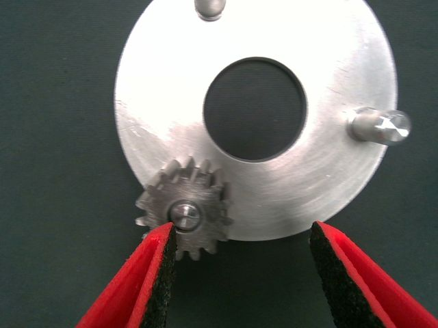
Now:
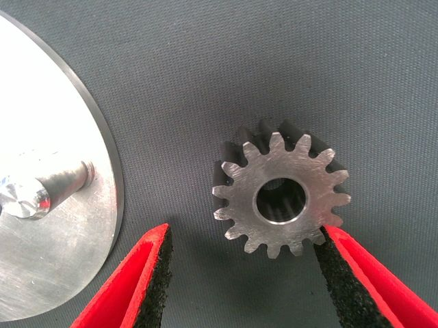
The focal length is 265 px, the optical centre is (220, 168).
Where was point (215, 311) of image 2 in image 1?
[396, 266]
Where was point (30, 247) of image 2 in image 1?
[297, 174]
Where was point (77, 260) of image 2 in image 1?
[329, 194]
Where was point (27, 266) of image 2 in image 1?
[285, 191]
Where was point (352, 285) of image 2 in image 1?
on the gripper
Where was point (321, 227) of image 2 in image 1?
on the gripper
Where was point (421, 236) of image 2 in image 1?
out of view
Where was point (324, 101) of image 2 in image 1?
out of view
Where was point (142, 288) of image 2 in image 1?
on the gripper
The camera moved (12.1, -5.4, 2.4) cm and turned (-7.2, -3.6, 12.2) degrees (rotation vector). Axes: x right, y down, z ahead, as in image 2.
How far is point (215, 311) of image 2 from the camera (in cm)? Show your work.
Same point in image 1: (396, 266)
Lens distortion: small
With the camera's turn undone = (396, 266) rotated by (7.2, 3.6, -12.2) degrees = (429, 192)
Parallax in x = 429 − 215 = 214 px
Pixels from centre = 429 − 220 = 209 px
Depth = (focal length × move right − pixels from centre × move ahead) ÷ parallax = (265 × 12.1 − 209 × 2.4) ÷ 214 = (3206.5 − 501.6) ÷ 214 = 2704.9 ÷ 214 = 12.6 cm
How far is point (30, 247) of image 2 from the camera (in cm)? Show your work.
Same point in image 1: (297, 174)
Lens distortion: small
With the camera's turn undone = (297, 174) rotated by (7.2, 3.6, -12.2) degrees = (312, 122)
Parallax in x = 312 − 30 = 282 px
Pixels from centre = 312 − 220 = 92 px
Depth = (focal length × move right − pixels from centre × move ahead) ÷ parallax = (265 × 12.1 − 92 × 2.4) ÷ 282 = (3206.5 − 220.8) ÷ 282 = 2985.7 ÷ 282 = 10.6 cm
